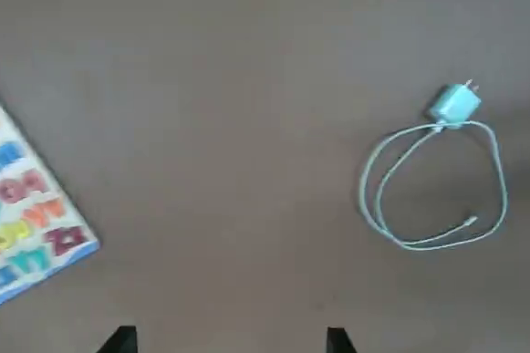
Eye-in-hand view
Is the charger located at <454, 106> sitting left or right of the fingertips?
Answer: Right, as far as I can tell.
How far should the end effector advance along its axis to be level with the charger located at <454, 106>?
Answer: Estimated 12.4 inches.
